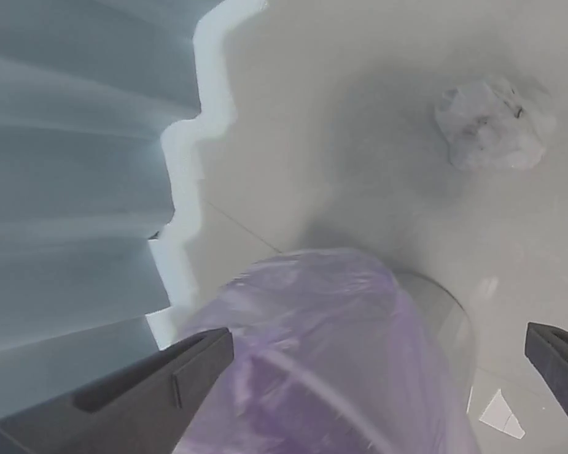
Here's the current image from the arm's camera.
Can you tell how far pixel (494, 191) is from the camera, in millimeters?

Approx. 272 mm

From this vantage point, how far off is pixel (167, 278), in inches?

Approx. 26.6 in

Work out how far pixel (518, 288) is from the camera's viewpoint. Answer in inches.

Approx. 10.5 in

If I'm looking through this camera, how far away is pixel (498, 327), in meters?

Approx. 0.283 m

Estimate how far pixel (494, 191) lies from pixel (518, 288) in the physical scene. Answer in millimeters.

Approx. 107 mm

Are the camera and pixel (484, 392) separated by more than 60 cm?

No

